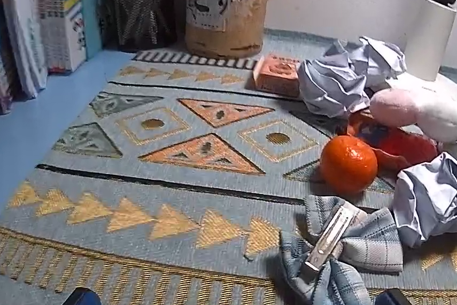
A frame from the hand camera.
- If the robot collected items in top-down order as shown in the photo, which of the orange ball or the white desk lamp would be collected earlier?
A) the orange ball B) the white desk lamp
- B
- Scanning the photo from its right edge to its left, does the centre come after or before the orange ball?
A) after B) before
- A
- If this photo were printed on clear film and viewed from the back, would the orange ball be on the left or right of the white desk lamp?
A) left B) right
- B
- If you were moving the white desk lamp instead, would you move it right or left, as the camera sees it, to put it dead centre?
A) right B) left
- B
